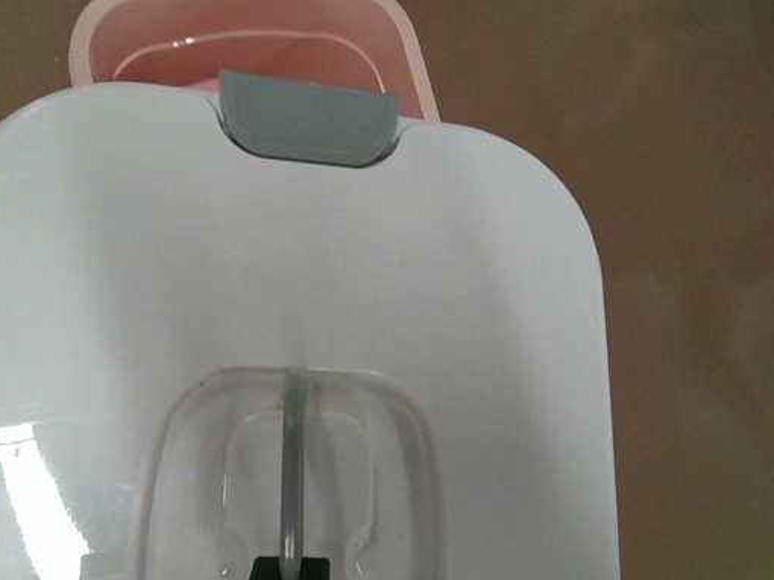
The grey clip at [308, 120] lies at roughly 8.1 in from the camera.
